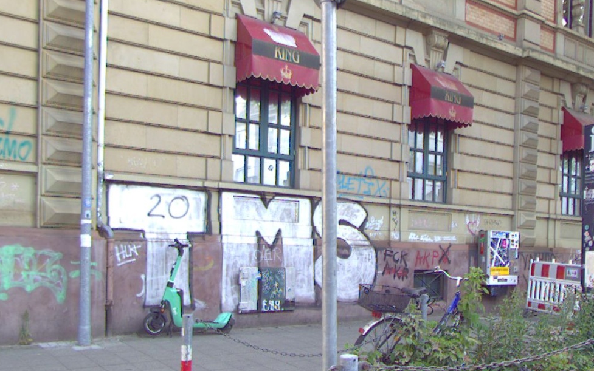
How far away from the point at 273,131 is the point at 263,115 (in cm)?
29

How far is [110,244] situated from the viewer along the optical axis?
751cm

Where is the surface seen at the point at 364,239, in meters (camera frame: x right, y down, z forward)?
(1.13, 0.87, 9.95)

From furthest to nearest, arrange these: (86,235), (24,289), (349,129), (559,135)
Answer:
(559,135), (349,129), (86,235), (24,289)

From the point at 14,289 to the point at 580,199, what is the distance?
6.62 metres

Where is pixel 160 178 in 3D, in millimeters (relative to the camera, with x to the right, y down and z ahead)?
(-1804, -81, 8064)

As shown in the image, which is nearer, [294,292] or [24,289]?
[24,289]

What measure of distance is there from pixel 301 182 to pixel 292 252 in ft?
3.43

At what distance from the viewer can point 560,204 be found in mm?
13645

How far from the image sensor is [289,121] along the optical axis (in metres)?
9.39

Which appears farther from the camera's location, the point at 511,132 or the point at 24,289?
the point at 511,132

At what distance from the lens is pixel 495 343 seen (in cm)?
494

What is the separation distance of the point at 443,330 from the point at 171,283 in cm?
392

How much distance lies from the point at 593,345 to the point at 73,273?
18.7 feet

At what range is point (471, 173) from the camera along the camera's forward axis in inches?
462

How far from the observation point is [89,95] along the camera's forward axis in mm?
7540

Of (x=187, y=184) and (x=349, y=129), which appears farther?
(x=349, y=129)

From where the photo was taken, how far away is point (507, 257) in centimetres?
1203

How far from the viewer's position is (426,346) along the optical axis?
4686mm

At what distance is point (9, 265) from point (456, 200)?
774 centimetres

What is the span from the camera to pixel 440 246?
11.1m

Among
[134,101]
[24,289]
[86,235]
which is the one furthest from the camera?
[134,101]

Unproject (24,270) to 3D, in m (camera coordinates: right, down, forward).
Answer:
(-3.10, 0.93, 6.82)
